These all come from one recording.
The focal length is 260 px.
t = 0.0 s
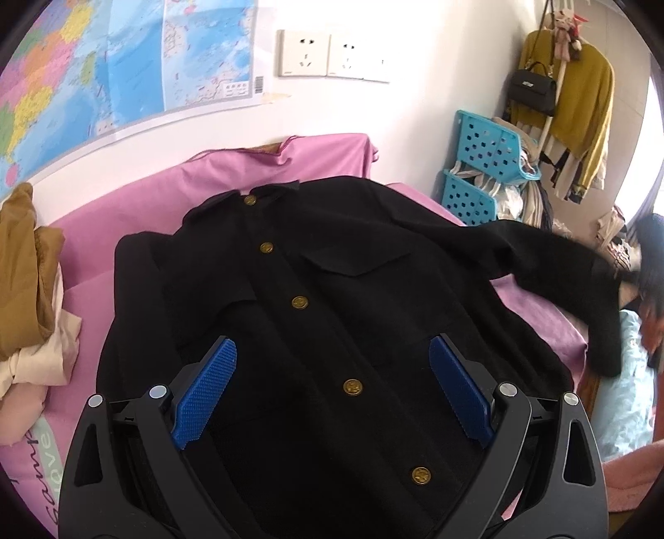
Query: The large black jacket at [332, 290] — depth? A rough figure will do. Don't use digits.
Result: Two hundred thirty-two millimetres.
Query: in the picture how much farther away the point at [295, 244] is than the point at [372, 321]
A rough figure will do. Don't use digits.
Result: Fifty-six millimetres.
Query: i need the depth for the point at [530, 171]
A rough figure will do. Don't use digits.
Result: Five hundred forty-seven millimetres.
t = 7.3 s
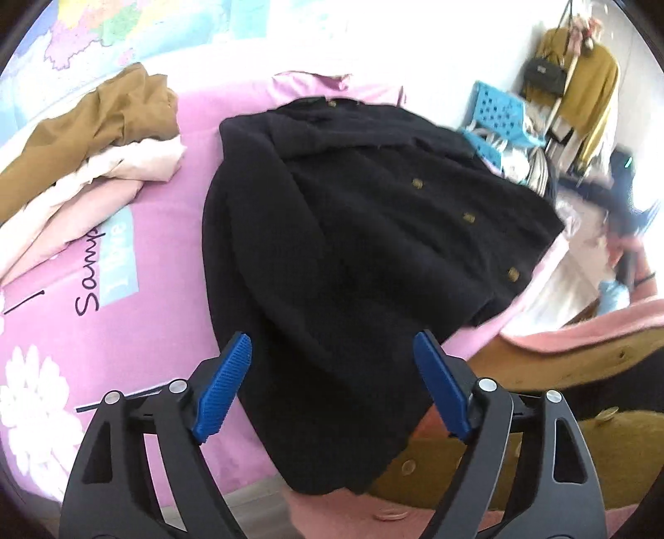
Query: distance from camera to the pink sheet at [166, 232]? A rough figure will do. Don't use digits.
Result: Two hundred twenty-two millimetres.
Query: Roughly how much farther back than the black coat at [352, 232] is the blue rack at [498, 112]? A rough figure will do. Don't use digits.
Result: Four hundred thirteen millimetres.
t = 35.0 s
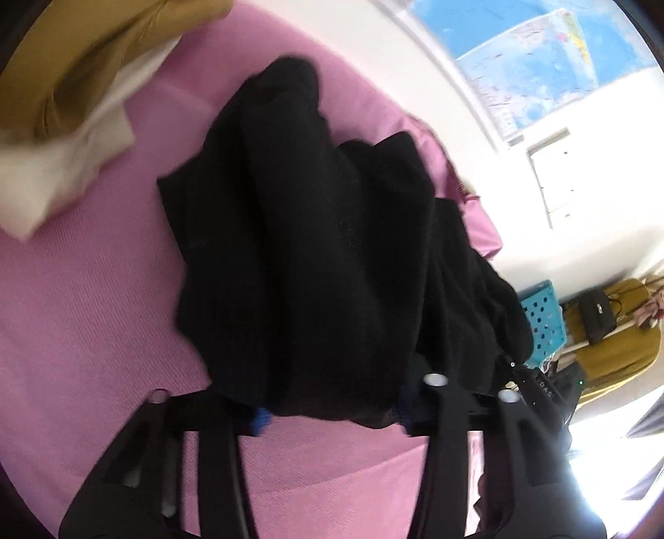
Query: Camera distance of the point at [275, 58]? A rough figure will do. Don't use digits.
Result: One hundred seventy-three millimetres.
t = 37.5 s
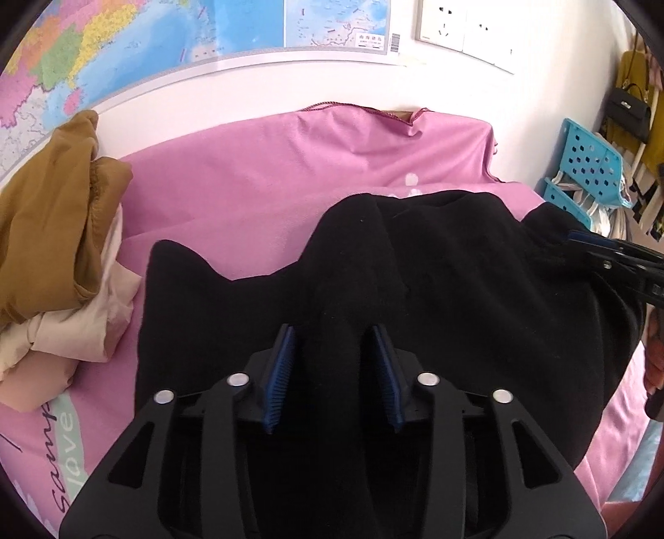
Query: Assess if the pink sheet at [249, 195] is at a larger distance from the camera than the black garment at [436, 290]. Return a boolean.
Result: True
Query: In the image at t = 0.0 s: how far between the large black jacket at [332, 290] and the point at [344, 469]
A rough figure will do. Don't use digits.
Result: One hundred fifty-two millimetres.
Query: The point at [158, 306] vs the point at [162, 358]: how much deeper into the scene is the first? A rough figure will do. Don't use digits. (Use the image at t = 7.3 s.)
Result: Twenty-four millimetres.
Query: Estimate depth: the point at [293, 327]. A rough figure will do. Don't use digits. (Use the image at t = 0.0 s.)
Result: Two hundred four millimetres.
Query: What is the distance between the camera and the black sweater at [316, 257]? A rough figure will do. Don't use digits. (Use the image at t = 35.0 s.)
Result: Eighty-six millimetres.
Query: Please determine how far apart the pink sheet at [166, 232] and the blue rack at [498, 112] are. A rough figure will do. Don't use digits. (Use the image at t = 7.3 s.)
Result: One thousand five millimetres.
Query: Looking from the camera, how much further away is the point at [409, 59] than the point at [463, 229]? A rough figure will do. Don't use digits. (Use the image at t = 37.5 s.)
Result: Sixty-nine millimetres.
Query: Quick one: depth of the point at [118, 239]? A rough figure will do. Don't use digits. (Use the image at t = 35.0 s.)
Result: Eighty-eight millimetres.
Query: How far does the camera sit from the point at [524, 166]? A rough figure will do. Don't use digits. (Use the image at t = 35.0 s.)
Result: Two hundred seventy-seven millimetres.
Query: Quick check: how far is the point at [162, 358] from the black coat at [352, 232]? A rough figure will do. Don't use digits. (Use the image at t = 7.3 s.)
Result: One hundred ninety-one millimetres.
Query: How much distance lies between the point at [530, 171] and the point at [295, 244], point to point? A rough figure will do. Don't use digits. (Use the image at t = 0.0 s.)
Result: Seven hundred thirty-three millimetres.
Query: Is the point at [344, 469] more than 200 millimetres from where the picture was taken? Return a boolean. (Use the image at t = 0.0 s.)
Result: False
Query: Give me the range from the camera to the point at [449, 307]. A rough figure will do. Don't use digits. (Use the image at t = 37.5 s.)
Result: One hundred forty-eight millimetres.
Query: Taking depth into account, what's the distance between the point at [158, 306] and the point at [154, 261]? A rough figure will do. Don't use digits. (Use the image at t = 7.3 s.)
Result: Fifty-one millimetres.
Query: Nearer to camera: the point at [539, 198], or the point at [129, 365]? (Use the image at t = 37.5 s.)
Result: The point at [129, 365].
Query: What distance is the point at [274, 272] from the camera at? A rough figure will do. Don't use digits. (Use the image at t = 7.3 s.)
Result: One hundred eighty-eight millimetres.
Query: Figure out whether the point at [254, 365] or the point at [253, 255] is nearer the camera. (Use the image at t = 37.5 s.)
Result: The point at [254, 365].
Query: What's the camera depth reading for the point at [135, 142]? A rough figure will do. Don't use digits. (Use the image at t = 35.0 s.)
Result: One hundred millimetres.
